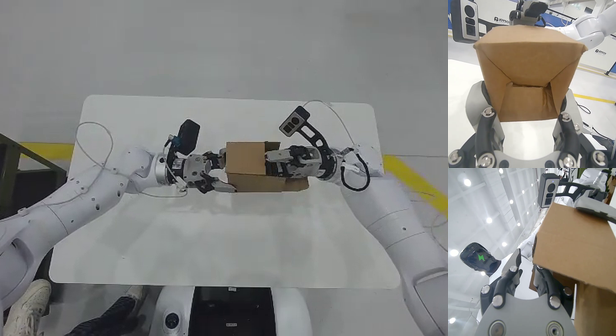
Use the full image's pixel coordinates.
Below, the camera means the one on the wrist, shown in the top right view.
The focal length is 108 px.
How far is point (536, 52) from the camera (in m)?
0.07
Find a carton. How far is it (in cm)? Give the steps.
Location: (527, 59)
Endpoints: (482, 75), (575, 70)
Span in the image = √((575 - 482)² + (75 - 70)²) = 93 px
Physical span ≈ 7.3 cm
Distance from the camera = focal length × physical span / span in the image = 108 × 7.3 / 93 = 8.5 cm
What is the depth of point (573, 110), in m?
0.10
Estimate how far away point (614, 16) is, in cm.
31.6
